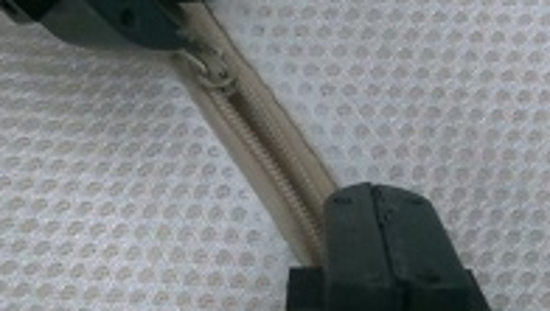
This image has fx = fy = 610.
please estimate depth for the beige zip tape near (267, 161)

From where the picture was taken, the beige zip tape near (267, 161) is about 11.7 centimetres away.

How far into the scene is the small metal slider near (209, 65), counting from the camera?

The depth of the small metal slider near (209, 65) is 12.4 centimetres.

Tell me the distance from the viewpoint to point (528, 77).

Along the camera's viewing axis, point (528, 77) is 12.0 centimetres out.

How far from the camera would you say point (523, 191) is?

From the viewpoint of this photo, point (523, 191) is 11.1 centimetres away.

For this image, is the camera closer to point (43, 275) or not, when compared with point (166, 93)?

yes

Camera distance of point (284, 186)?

Along the camera's viewing axis, point (284, 186) is 11.4 centimetres out.

